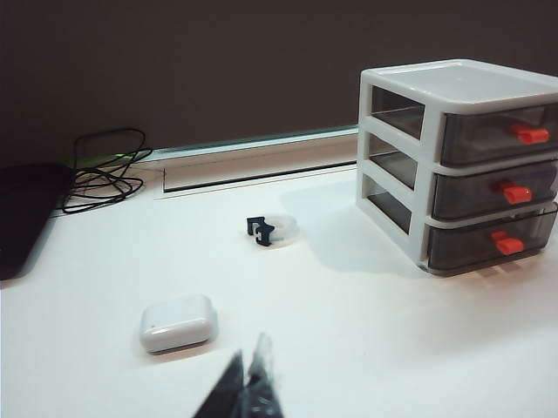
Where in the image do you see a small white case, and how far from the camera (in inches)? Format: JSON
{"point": [178, 321], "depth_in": 12}
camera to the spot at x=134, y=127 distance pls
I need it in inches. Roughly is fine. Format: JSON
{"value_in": 26}
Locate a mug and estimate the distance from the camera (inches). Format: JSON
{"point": null, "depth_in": null}
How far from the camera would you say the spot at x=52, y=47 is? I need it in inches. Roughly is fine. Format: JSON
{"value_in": 23}
